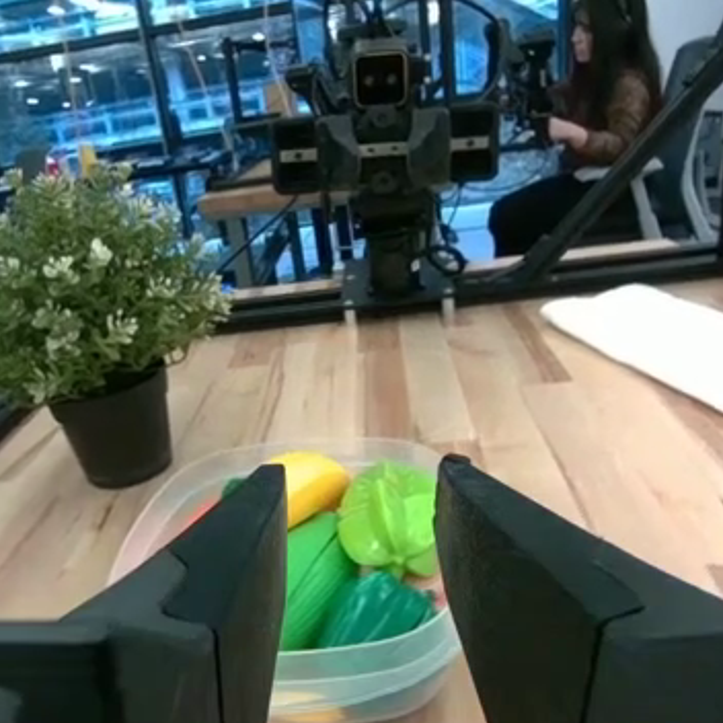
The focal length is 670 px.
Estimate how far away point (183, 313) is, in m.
0.421
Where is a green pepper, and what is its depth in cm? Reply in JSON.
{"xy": [381, 606], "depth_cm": 26.8}
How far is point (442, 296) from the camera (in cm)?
71.9
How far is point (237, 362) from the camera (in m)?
0.684
